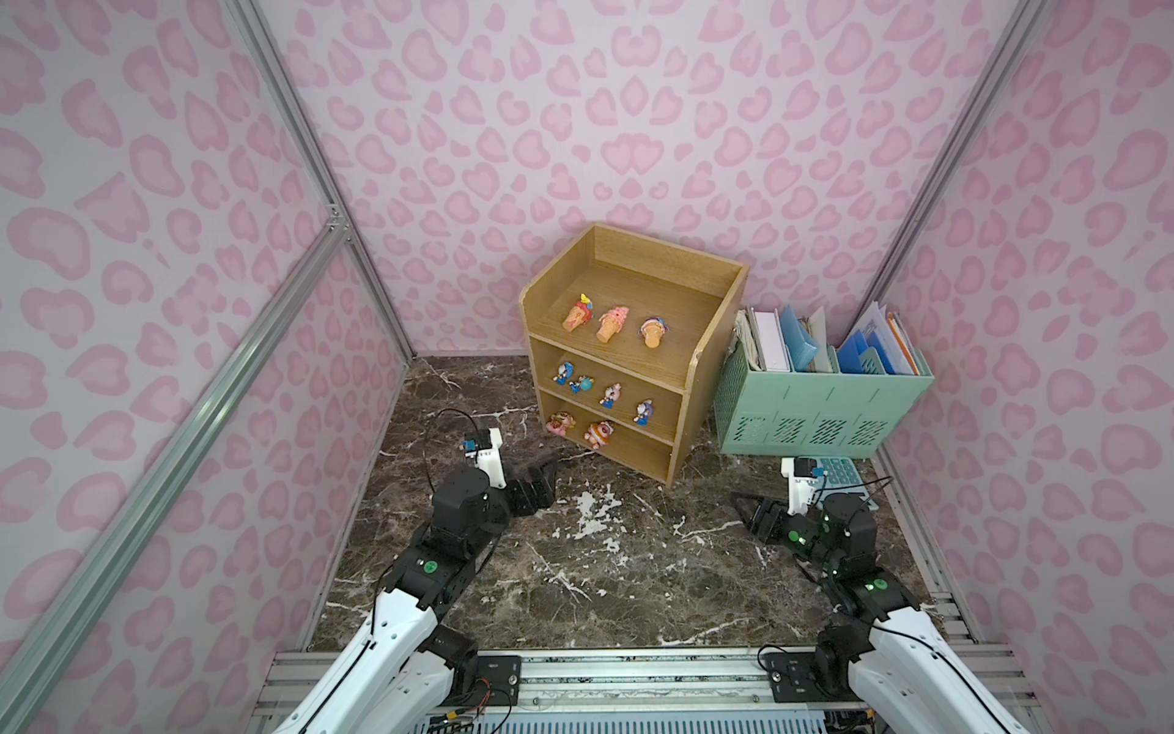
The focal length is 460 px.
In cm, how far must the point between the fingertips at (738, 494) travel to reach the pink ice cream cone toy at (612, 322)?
37.6
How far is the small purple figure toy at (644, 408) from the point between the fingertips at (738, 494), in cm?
22.6
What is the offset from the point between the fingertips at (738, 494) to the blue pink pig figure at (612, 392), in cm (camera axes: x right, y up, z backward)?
-22.0, 18.0, -8.3
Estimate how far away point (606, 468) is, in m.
1.016
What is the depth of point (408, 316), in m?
1.188
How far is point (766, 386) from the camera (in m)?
0.845
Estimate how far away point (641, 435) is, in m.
0.871
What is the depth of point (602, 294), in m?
0.886
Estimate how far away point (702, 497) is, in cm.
96.9
